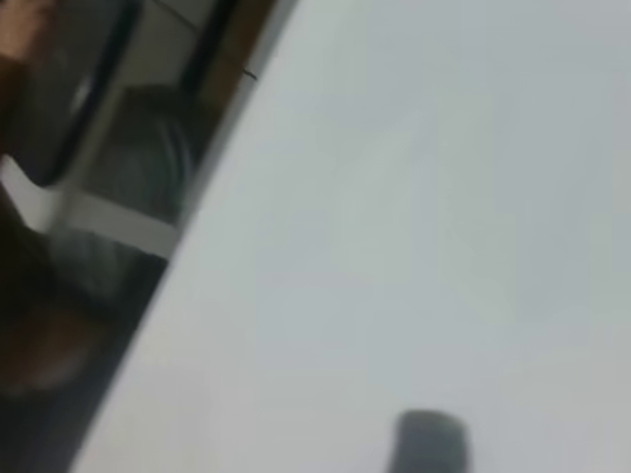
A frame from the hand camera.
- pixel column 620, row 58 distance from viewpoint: 39 cm.
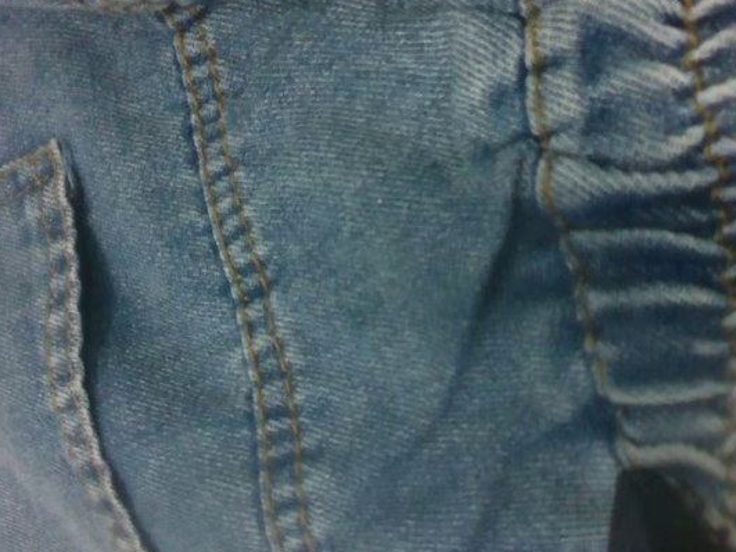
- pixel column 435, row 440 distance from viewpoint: 14 cm.
